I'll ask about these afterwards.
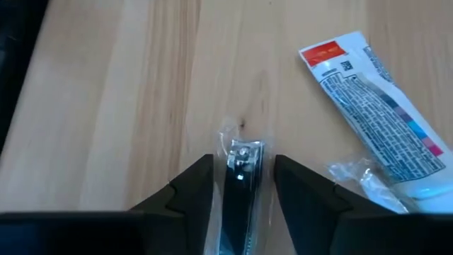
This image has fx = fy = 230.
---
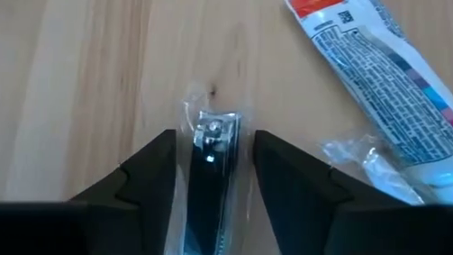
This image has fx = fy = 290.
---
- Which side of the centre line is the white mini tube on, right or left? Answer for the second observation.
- right
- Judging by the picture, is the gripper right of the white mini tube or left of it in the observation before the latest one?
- left
